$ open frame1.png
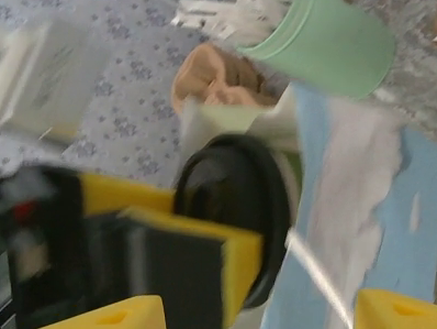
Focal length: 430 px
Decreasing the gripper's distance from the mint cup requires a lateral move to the right.
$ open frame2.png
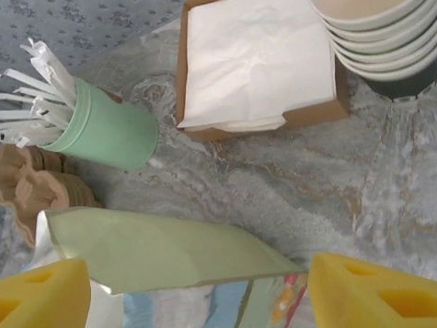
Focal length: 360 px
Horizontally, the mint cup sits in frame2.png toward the left.
